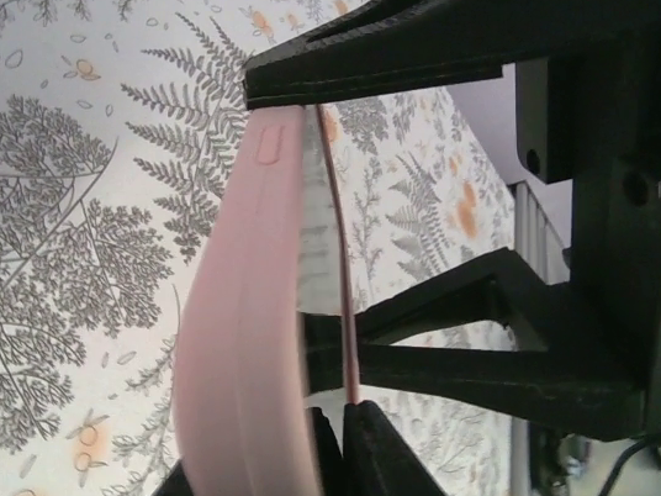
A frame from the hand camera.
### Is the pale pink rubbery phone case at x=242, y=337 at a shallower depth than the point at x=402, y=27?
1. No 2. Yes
2.

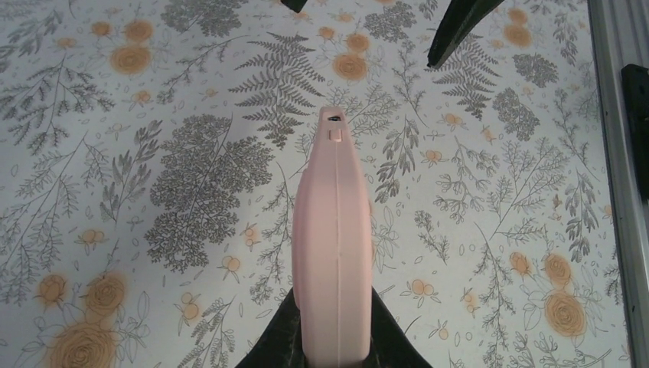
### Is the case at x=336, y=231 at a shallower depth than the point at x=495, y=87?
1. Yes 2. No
1.

